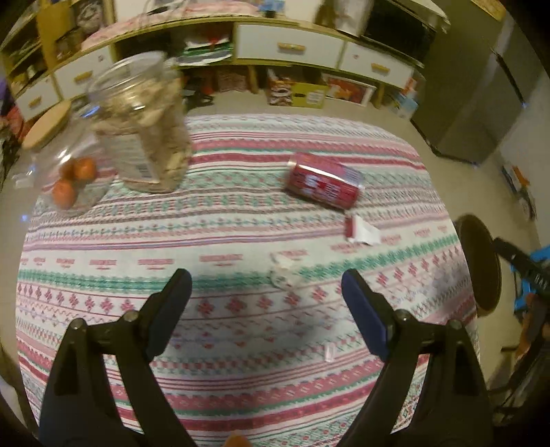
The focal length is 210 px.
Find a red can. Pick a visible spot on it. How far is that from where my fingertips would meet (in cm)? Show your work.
Where the fingertips would meet: at (265, 271), depth ≈ 13.1 cm
Red can: at (316, 177), depth ≈ 21.6 cm
Forward = object depth - fingertip depth = 21.6 - 13.1 = 8.5 cm
Right of the fingertips ≈ 5.3 cm
Down from the fingertips ≈ -7.5 cm
Distance = sqrt(forward^2 + right^2 + down^2) = sqrt(8.5^2 + 5.3^2 + (-7.5)^2) = 12.5 cm
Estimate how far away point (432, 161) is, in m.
0.884
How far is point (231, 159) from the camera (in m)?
0.264
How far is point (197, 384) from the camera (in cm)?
13.8
